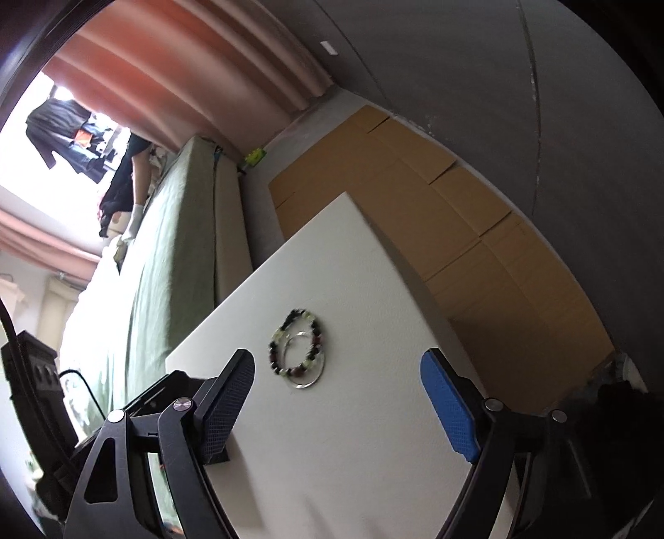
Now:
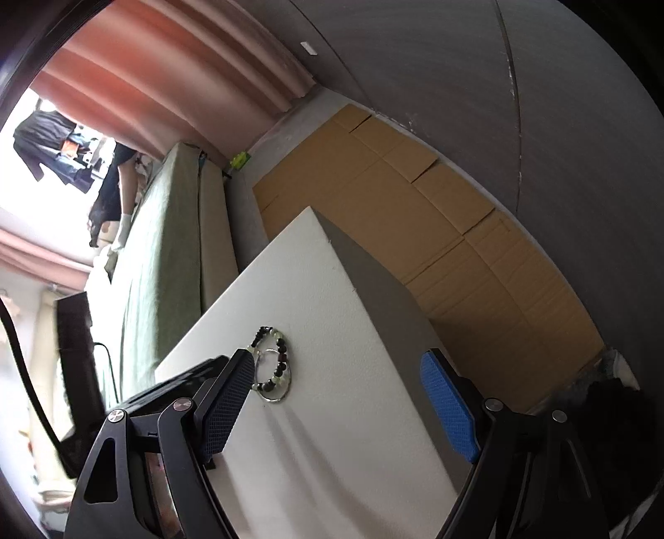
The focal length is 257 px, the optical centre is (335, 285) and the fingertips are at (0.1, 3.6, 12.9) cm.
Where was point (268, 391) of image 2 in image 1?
[298, 376]
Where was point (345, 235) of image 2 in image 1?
[376, 224]
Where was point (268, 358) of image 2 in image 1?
[299, 342]
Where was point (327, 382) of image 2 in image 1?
[364, 364]
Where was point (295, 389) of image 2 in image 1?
[328, 373]
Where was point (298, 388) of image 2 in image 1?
[331, 372]
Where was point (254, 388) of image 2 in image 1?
[282, 374]
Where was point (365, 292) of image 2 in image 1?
[405, 275]
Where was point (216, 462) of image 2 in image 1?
[229, 454]
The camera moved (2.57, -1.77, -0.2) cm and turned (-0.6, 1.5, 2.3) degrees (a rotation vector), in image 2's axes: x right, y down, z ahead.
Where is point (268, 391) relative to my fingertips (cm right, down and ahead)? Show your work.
Same point in image 1: (298, 376)
Lens distortion: too large to triangulate
Depth ≈ 21.5 cm
Right of the camera ≈ -6.1 cm
Down from the camera ≈ 9.8 cm
Offset = (right, down, depth) − fingertips = (-6.1, 9.8, 21.5) − (0.1, 3.6, 12.9) = (-6.2, 6.2, 8.6) cm
Would closing now pinch that exact spot? no
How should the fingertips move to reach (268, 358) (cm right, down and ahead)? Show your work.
Same point in image 1: (299, 342)
Lens distortion: too large to triangulate
Depth ≈ 22.9 cm
Right of the camera ≈ -6.3 cm
Down from the camera ≈ 6.9 cm
Offset = (right, down, depth) − fingertips = (-6.3, 6.9, 22.9) − (0.1, 3.6, 12.9) = (-6.4, 3.3, 10.0) cm
Would closing now pinch that exact spot? no
